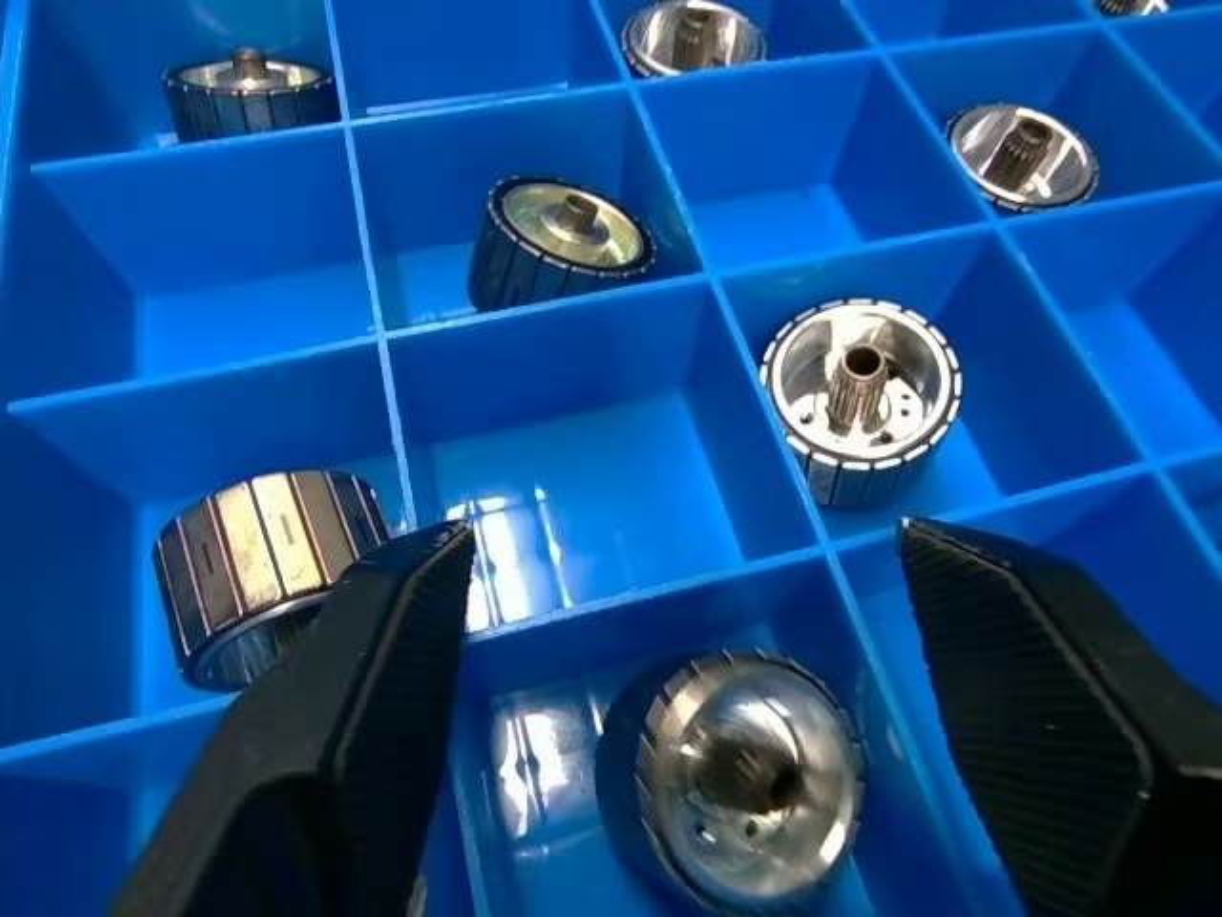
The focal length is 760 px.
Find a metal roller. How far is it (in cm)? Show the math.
Location: (249, 562)
Edges: (174, 642), (331, 473)
Span in the image = sqrt((331 - 174)^2 + (642 - 473)^2) = 231 px
Physical span ≈ 3.5 cm
Depth = focal length * physical span / span in the image = 760 * 3.5 / 231 = 11.5 cm
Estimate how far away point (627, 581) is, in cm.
14.8
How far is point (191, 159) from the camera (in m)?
0.15
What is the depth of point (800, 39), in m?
0.20
